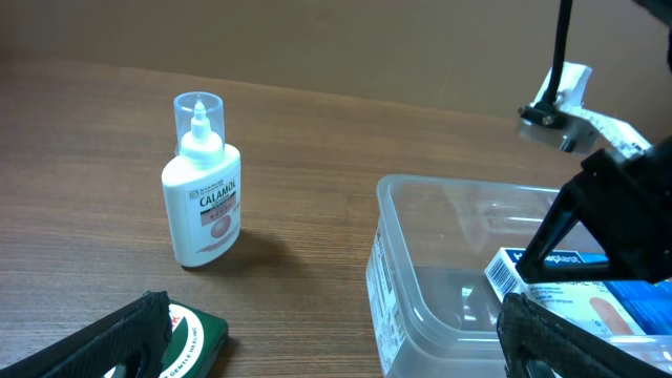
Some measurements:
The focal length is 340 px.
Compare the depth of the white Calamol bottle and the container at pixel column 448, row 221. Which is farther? container
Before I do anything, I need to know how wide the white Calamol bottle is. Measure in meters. 0.057
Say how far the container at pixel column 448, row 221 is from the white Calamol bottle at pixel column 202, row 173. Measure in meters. 0.194
